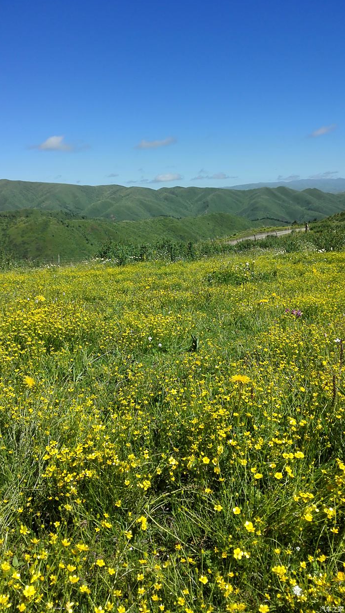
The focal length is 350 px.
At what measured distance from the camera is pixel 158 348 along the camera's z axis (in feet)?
19.7

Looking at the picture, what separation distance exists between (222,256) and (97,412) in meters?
16.8

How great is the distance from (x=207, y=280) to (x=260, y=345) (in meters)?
6.17

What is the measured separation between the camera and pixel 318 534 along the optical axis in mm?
2506

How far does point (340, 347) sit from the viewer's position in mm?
4902

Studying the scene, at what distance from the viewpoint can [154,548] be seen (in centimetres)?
244

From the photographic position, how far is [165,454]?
10.3 ft

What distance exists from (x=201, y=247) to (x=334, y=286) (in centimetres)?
1514

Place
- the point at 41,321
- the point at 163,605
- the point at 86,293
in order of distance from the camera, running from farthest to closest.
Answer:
the point at 86,293, the point at 41,321, the point at 163,605

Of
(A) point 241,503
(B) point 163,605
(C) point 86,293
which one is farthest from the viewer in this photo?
(C) point 86,293

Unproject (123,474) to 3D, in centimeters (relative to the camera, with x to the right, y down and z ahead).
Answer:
(-40, 140, 288)

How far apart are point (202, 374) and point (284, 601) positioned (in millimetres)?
2575

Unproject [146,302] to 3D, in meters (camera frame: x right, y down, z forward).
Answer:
(-0.65, -0.11, 8.58)

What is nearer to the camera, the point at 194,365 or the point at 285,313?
the point at 194,365

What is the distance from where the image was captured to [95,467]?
9.59ft

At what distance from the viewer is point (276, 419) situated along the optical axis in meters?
3.18

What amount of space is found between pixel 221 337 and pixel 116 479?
3577 mm

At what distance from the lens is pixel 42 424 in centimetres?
340

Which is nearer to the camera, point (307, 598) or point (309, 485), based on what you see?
point (307, 598)

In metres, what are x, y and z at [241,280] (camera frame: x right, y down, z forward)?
(2.23, -0.83, 11.19)

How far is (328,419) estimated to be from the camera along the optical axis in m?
3.29

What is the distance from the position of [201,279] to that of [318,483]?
9.15 m

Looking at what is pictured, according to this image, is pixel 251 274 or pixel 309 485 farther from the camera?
pixel 251 274
